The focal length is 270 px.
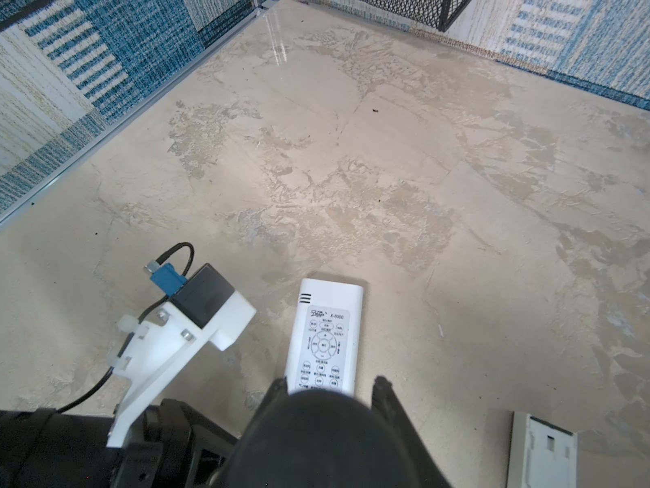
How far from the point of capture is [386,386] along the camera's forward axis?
0.09m

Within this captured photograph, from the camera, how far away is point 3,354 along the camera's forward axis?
26.4cm

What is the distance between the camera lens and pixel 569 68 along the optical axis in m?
0.34

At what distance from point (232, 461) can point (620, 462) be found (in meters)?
0.27

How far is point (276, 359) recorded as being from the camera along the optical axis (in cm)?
23.6

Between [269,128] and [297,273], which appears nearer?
[297,273]

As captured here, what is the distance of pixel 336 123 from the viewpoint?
338 millimetres

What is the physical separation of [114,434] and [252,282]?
0.479ft

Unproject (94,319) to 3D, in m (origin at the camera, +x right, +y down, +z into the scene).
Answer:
(-0.222, 0.068, 0.268)

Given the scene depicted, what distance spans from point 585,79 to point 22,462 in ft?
1.87

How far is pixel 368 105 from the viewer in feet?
1.13

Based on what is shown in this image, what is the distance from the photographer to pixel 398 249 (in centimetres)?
26.3

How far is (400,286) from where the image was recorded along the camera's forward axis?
0.814ft

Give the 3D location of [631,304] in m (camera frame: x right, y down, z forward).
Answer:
(0.251, 0.046, 0.221)

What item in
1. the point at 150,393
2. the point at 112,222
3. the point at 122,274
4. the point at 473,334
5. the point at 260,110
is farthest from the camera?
the point at 260,110

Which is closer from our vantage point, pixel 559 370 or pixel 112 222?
pixel 559 370

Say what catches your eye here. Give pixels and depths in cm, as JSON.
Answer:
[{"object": "white remote control", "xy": [326, 338], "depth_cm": 22.1}]

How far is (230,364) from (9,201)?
428mm
